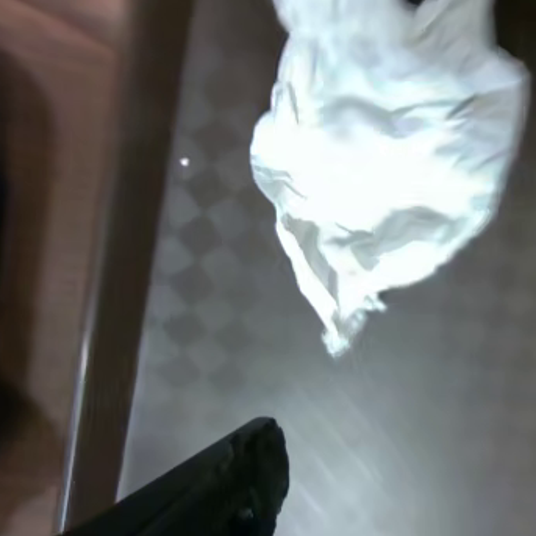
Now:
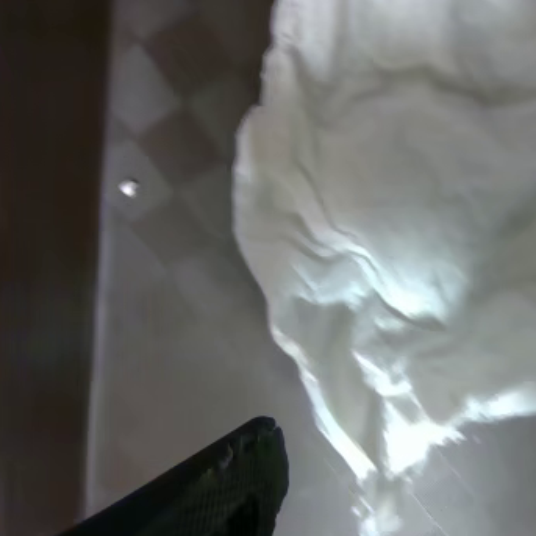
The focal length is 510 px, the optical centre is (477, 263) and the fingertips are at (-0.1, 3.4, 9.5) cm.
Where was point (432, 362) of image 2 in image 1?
[365, 250]
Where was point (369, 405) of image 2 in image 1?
[329, 274]
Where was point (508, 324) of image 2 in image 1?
[404, 230]
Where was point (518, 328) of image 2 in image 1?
[409, 232]
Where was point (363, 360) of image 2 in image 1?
[325, 250]
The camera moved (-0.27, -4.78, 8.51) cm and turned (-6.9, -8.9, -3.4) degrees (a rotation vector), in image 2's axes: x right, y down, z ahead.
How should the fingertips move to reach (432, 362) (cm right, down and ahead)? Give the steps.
Match in image 1: (365, 250)
Lens distortion: small
With the camera's turn undone = (365, 250) rotated by (6.9, 8.9, 3.4) degrees = (448, 185)
Parallax in y = 185 - 362 = -177 px
Pixels from centre = 185 - 263 = -78 px
Depth = (focal length * move down - pixels from centre * move ahead) / parallax = (510 * (-4.78) - (-78) * 8.51) / (-177) = (-2437.8 - (-663.78)) / (-177) = -1774.02 / (-177) = 10.0 cm
Right of the camera = (x - centre x) * depth / focal length = (432 - 477) * 10.0 / 510 = -0.9 cm
Down from the camera = (y - centre y) * depth / focal length = (362 - 263) * 10.0 / 510 = 1.9 cm
Offset = (right, down, depth) - fingertips = (-0.9, 1.9, 10.0) - (-0.1, 3.4, 9.5) = (-0.8, -1.5, 0.5) cm
Would closing now pinch that exact spot? maybe
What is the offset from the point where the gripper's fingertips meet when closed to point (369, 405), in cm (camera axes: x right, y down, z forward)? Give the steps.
Match in image 1: (329, 274)
Lens distortion: small
With the camera's turn undone = (329, 274) rotated by (6.9, 8.9, 3.4) degrees = (413, 207)
Parallax in y = 207 - 405 = -198 px
Pixels from centre = 207 - 263 = -56 px
Depth = (focal length * move down - pixels from centre * move ahead) / parallax = (510 * (-4.78) - (-56) * 8.51) / (-198) = (-2437.8 - (-476.56)) / (-198) = -1961.24 / (-198) = 9.9 cm
Right of the camera = (x - centre x) * depth / focal length = (369 - 477) * 9.9 / 510 = -2.1 cm
Down from the camera = (y - centre y) * depth / focal length = (405 - 263) * 9.9 / 510 = 2.8 cm
Offset = (right, down, depth) - fingertips = (-2.1, 2.8, 9.9) - (-0.1, 3.4, 9.5) = (-2.0, -0.6, 0.4) cm
Would closing now pinch that exact spot? maybe
